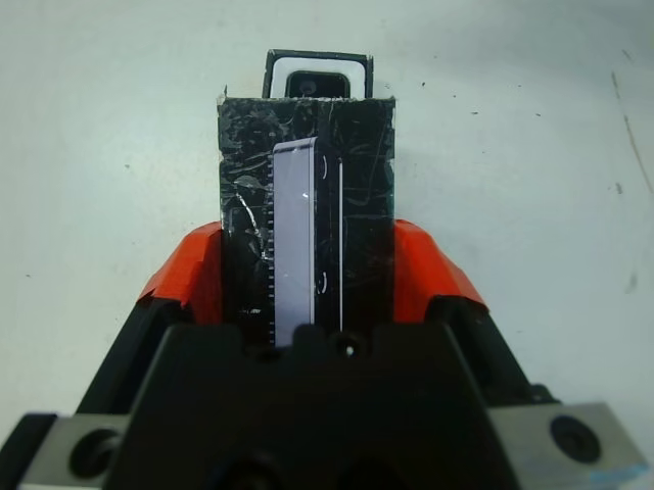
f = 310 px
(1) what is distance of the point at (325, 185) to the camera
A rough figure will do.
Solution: 4 inches
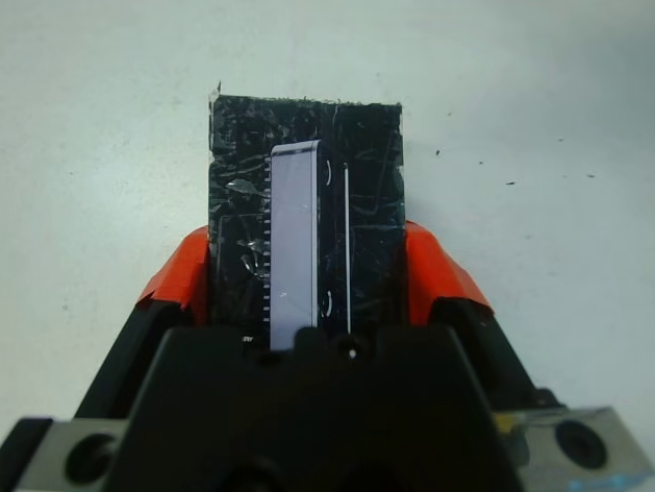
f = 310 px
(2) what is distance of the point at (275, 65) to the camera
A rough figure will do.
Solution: 7 inches
